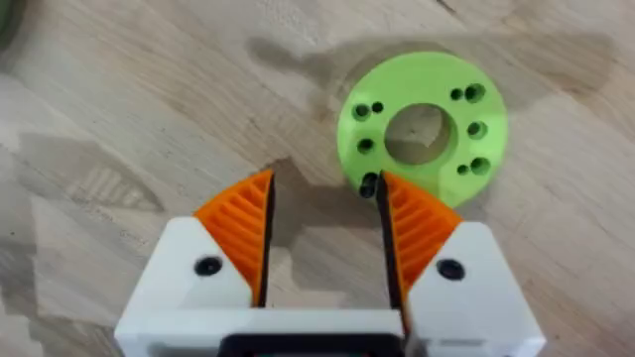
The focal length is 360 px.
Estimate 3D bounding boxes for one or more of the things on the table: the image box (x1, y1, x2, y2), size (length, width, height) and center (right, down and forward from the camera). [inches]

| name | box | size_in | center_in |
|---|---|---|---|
| green plastic ring | [337, 53, 508, 207] | [3.4, 2.9, 0.9] | [2.2, -1.1, 7.8] |

